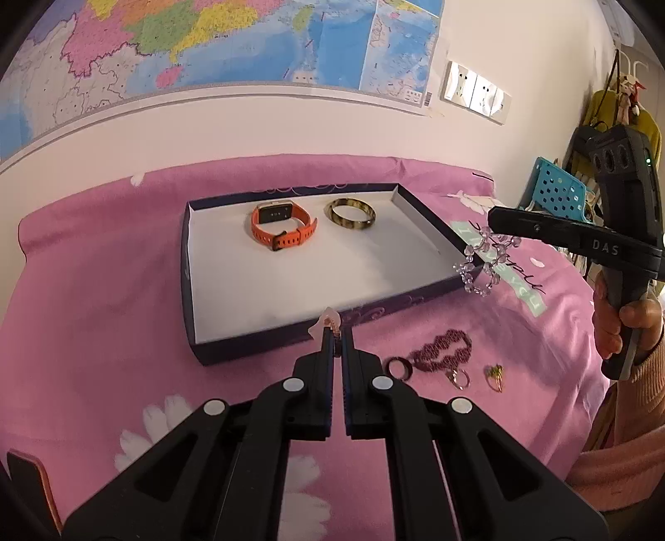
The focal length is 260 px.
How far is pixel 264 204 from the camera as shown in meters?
0.271

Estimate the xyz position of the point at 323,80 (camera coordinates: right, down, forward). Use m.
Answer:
(-0.017, -0.270, 0.296)

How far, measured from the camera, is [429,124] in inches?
16.31

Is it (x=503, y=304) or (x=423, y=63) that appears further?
(x=423, y=63)

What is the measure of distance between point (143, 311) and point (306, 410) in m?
0.189

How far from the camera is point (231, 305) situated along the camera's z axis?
0.650 ft

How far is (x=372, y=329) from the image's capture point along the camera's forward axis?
0.208 metres

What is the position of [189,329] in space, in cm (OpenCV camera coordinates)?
(-9.6, 4.0, 14.6)

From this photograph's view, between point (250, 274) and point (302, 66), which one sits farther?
point (302, 66)

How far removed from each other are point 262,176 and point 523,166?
823 millimetres

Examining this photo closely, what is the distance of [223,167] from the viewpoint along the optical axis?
12.31 inches

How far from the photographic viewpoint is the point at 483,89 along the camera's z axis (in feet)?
1.251

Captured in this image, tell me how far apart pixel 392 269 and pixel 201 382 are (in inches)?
8.25

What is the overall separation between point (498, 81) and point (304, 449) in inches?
28.11

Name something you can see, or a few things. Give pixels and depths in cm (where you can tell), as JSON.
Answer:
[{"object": "orange watch", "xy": [283, 227]}, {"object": "gold ring", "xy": [457, 379]}, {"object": "dark red beaded bracelet", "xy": [443, 352]}, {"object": "shallow box", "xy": [195, 266], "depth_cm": 21.9}, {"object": "mottled bangle", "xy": [350, 213]}, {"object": "green-stone ring", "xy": [495, 375]}]

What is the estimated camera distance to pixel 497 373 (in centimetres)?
18.5

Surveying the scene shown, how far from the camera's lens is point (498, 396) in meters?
0.170

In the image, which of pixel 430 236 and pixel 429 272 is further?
pixel 430 236
